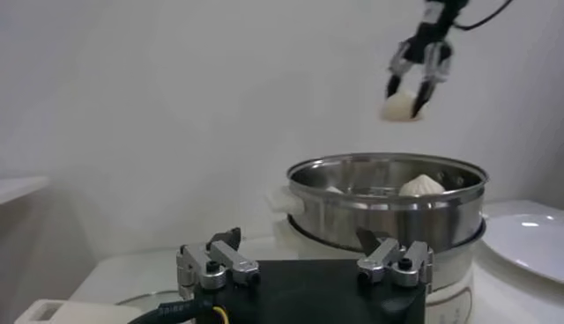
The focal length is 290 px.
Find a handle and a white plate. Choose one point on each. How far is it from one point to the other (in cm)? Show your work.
Handle: pixel (285, 202), depth ≈ 40.8 cm
White plate: pixel (523, 238), depth ≈ 60.7 cm
Gap across the image ≈ 51.6 cm
Depth gap = 60.7 - 40.8 = 19.9 cm
Straight-line distance = √(gap across the image² + depth gap²) = √(51.6² + 19.9²) = 55.3 cm
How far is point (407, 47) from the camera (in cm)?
50.4
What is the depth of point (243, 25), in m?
0.640
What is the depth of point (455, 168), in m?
0.479
